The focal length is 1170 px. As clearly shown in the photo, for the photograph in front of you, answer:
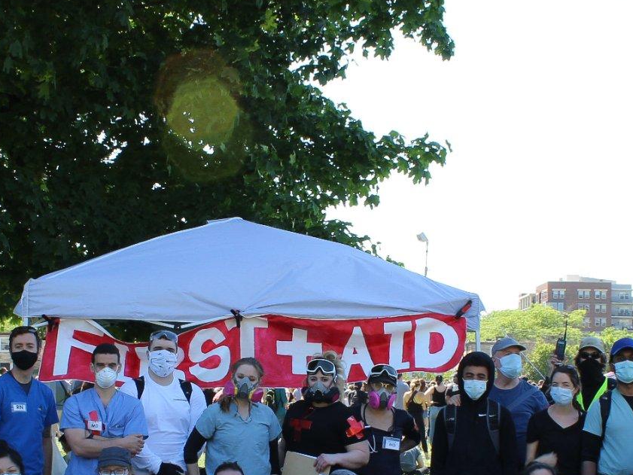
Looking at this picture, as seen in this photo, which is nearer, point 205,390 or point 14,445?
point 14,445

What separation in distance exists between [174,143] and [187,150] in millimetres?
179

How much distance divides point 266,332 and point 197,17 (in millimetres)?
5677

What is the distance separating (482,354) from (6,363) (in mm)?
3769

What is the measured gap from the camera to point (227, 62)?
12.7 metres

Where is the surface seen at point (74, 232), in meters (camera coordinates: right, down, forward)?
(-2.56, -0.05, 12.26)

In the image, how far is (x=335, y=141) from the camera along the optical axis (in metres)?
13.7

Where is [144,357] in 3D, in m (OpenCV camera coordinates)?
(-1.40, 0.99, 9.47)

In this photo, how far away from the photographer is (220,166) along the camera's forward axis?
43.4ft

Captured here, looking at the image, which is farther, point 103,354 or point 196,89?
point 196,89

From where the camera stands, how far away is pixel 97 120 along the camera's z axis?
13.1 meters

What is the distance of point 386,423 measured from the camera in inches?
343

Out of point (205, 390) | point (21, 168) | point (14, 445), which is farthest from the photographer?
point (21, 168)

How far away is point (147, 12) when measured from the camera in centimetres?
1340

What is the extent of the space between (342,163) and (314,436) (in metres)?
5.80

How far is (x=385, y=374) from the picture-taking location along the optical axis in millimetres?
8654

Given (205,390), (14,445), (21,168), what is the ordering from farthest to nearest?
(21,168), (205,390), (14,445)

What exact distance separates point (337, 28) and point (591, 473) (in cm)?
667

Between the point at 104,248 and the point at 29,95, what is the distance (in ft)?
6.76

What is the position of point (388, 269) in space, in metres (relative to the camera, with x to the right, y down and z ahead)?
(0.58, 0.27, 9.62)

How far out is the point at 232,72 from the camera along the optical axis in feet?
41.4

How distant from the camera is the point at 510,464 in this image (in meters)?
8.67

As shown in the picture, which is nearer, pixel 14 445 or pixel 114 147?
pixel 14 445
